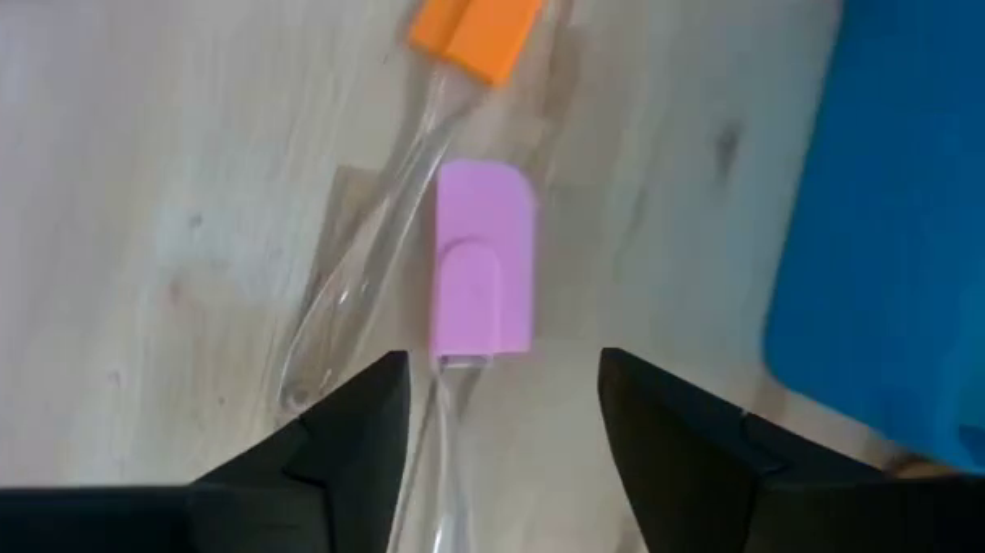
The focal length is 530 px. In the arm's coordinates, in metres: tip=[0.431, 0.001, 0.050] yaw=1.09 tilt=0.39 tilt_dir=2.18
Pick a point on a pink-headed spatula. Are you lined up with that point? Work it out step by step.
Pink-headed spatula: at (484, 277)
Where the gripper would land: (467, 345)
Offset right in the image ≈ 0.006 m
Offset up in the image ≈ 0.021 m
Image right, in the arm's axes = (cos(yaw), sin(yaw)) = (cos(1.09), sin(1.09)) = (0.462, 0.887)
Image up, in the arm's axes = (-sin(yaw), cos(yaw)) = (-0.887, 0.462)
Move = offset right * image right + offset up * image up = 0.006 * (0.462, 0.887) + 0.021 * (-0.887, 0.462) = (-0.016, 0.015) m
New position = tip + move = (0.431, 0.001) + (-0.016, 0.015) = (0.415, 0.016) m
Distance to move = sqrt((-0.016)^2 + 0.015^2) = 0.022 m
Lined up (within 0.02 m)? 0.022 >= 0.02, so no
